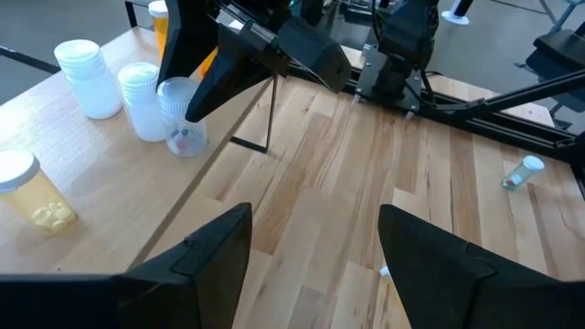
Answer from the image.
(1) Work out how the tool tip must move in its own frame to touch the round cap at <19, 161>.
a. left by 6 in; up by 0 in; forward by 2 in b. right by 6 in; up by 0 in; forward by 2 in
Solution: a
